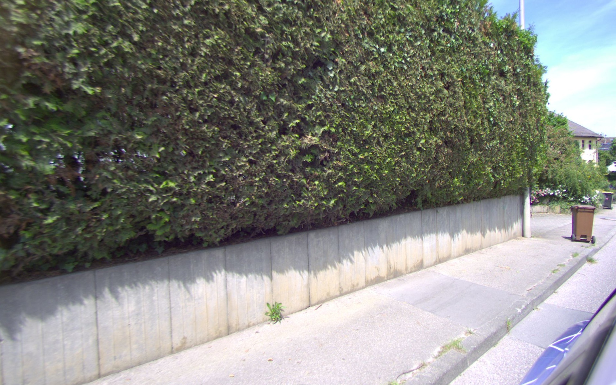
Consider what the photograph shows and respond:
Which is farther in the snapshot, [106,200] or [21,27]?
[106,200]

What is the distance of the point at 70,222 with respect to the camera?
2.04 m

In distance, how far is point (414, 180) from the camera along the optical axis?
4579mm

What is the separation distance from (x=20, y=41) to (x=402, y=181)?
4007 mm

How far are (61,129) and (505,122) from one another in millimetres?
6860

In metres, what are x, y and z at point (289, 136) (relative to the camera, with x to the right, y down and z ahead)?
(-0.13, -0.47, 2.97)

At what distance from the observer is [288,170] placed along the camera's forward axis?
9.83 ft

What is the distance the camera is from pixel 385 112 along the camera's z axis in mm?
3855

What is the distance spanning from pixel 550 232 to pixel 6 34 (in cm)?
1242

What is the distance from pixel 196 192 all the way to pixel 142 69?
3.01ft

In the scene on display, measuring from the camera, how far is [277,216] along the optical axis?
3129 millimetres

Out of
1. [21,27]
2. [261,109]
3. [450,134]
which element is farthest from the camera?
[450,134]

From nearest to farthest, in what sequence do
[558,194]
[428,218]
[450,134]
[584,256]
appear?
[450,134]
[428,218]
[584,256]
[558,194]

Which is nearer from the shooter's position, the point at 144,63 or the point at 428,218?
the point at 144,63

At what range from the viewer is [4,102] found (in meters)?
1.73

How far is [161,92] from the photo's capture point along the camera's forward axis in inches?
88.1

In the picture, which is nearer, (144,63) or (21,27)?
(21,27)

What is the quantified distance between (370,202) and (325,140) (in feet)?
4.04

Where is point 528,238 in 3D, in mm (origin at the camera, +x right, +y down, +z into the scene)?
(5688, 1218, 8050)

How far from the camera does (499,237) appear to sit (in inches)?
289

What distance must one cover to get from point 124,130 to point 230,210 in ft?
3.32

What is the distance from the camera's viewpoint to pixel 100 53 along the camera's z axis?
1.93 m

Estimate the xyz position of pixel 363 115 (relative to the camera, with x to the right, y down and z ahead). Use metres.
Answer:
(0.67, -0.80, 3.58)
